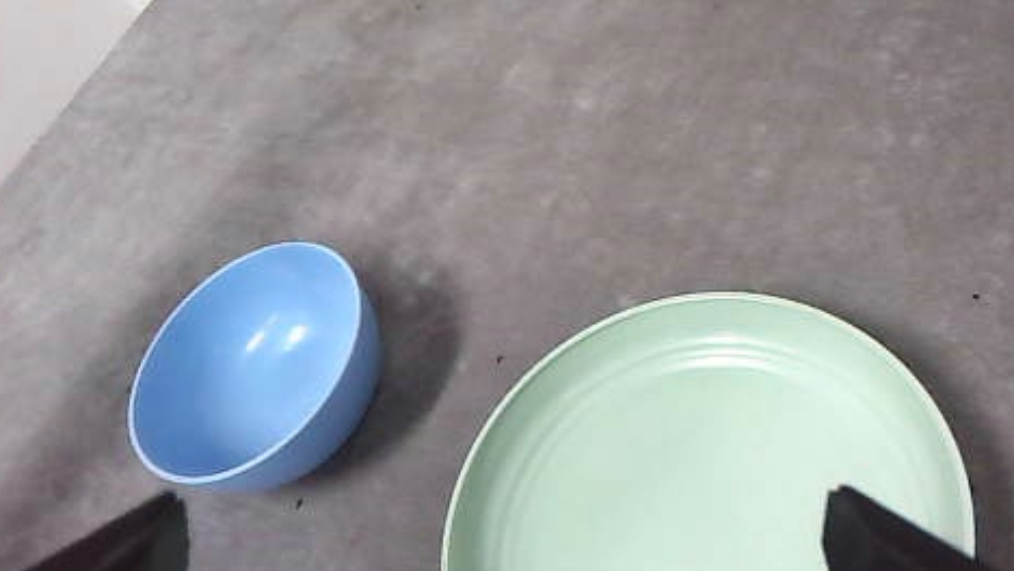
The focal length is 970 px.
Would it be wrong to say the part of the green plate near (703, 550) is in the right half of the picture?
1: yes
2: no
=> 2
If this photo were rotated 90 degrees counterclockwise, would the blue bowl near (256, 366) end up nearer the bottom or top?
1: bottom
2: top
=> 1
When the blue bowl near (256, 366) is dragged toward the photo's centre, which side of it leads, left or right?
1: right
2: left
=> 1
